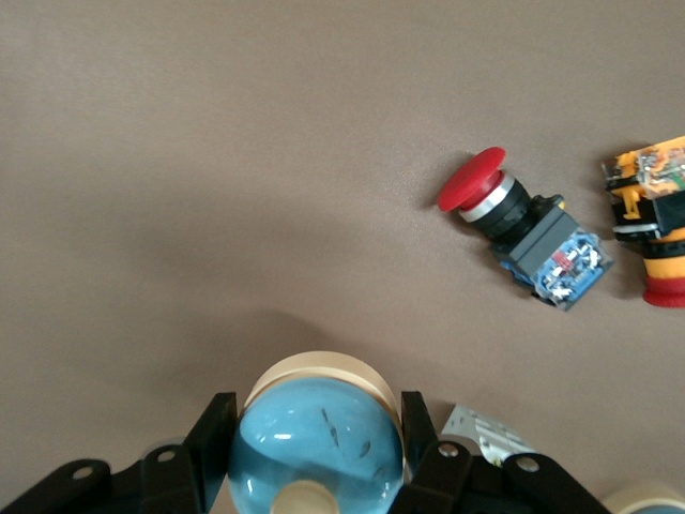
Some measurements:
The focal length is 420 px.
What's the camera depth reading for the surface at column 74, row 379 in millimetres?
The depth is 222 mm.
depth of the surface at column 424, row 277
Measure in millimetres.
Approximately 215 mm.
What is the direct line distance between the surface at column 634, row 485 and the surface at column 268, row 297 in millimetres?
Around 226 mm.
Range to the surface at column 634, row 485 in millimetres?
227 mm or so.
Looking at this photo, what's the depth of the surface at column 599, row 73 in millimetres?
Maybe 204 mm.
Depth estimate for the surface at column 42, row 277, please. Measure in millimetres.
Estimated at 216 mm.
